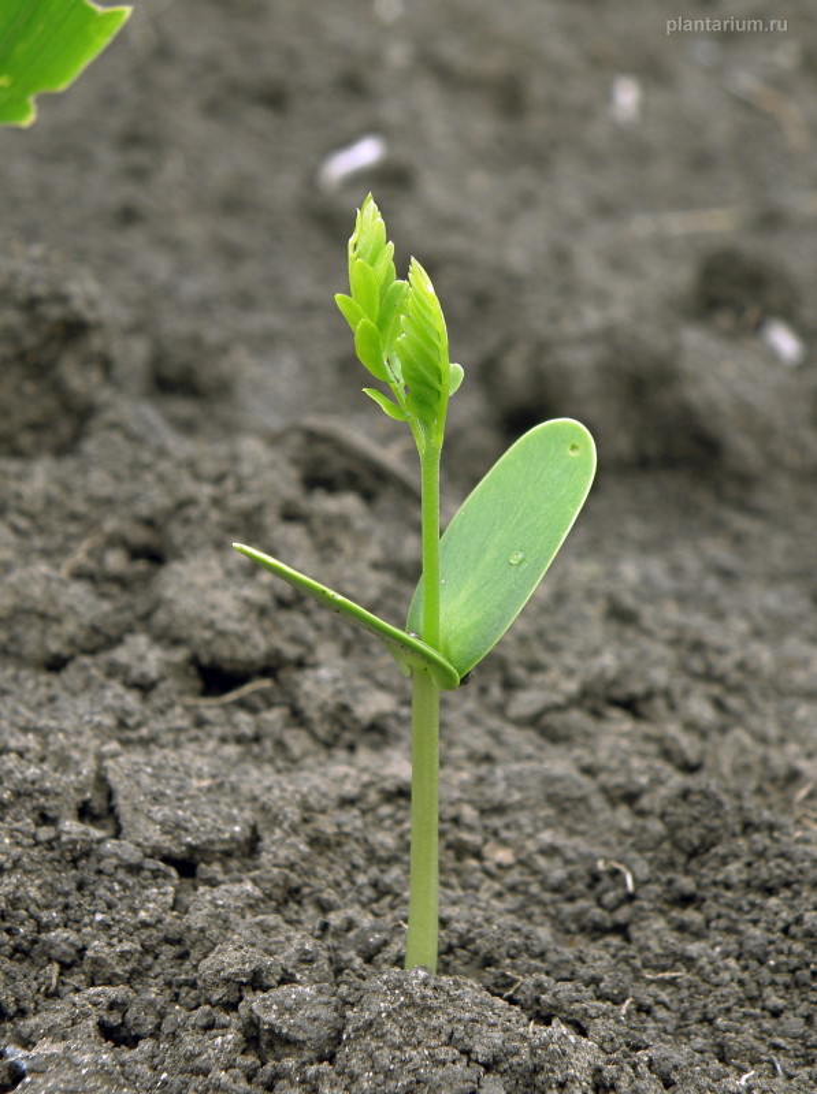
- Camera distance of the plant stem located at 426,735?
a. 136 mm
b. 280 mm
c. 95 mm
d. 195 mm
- a.
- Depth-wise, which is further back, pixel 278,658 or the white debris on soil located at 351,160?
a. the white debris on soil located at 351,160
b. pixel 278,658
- a.
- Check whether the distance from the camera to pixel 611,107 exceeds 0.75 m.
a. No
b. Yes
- a.
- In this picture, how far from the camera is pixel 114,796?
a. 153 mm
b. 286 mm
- a.
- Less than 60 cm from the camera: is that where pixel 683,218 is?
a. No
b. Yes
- b.
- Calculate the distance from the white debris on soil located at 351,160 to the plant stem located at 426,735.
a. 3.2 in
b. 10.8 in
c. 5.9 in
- c.
